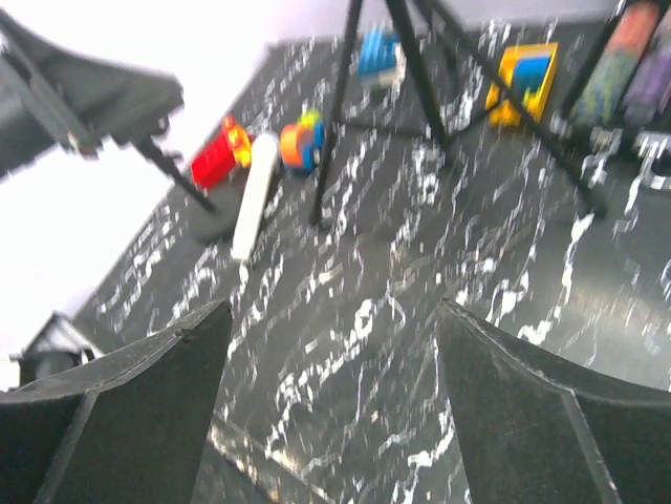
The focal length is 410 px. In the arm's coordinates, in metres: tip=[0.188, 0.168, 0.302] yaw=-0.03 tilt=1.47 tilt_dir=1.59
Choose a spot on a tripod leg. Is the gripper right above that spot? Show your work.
Tripod leg: pixel (333, 118)
Spot straight below the gripper: (476, 445)
Error right in the image ≈ -0.073 m
Error up in the image ≈ 0.324 m
Image right, in the arm's axes = (cos(yaw), sin(yaw)) = (cos(-0.03), sin(-0.03)) = (1.000, -0.030)
Image up, in the arm's axes = (-sin(yaw), cos(yaw)) = (0.030, 1.000)
Move = error right * image right + error up * image up = -0.073 * (1.000, -0.030) + 0.324 * (0.030, 1.000) = (-0.063, 0.326) m
New position = tip + move = (0.188, 0.168) + (-0.063, 0.326) = (0.125, 0.494) m
Distance to move = sqrt((-0.063)^2 + 0.326^2) = 0.332 m
Lined up (within 0.02 m)? 0.332 >= 0.02, so no
